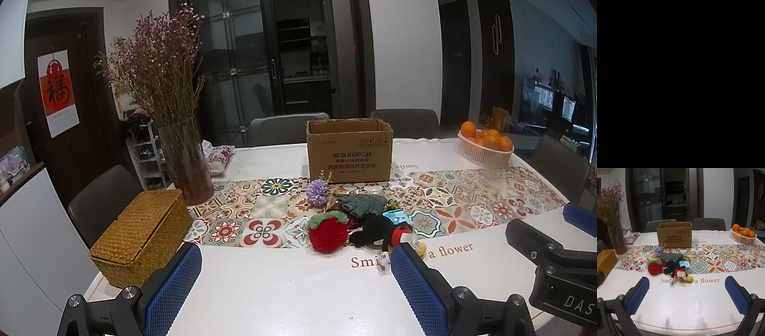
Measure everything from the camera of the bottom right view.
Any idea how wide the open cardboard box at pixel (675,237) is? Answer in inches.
Approx. 9.1 inches

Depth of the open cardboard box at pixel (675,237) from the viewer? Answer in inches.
Approx. 23.5 inches

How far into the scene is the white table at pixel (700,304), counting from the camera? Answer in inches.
Approx. 12.0 inches

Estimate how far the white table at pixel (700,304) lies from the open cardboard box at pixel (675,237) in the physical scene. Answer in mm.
Approx. 433 millimeters

